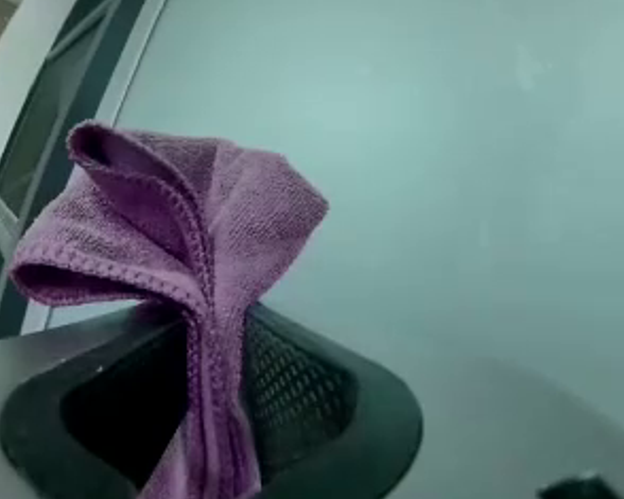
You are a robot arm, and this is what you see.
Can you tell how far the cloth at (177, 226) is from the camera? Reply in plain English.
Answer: The camera is separated from the cloth at (177, 226) by 8.7 cm.
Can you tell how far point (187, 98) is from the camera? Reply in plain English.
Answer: The camera is separated from point (187, 98) by 48.5 cm.
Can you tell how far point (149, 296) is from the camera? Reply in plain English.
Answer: The camera is separated from point (149, 296) by 8.2 cm.
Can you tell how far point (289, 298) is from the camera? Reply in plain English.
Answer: The camera is separated from point (289, 298) by 32.9 cm.
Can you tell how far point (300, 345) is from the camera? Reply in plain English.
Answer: The camera is separated from point (300, 345) by 8.6 cm.
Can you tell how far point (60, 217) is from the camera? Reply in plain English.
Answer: The camera is separated from point (60, 217) by 7.8 cm.
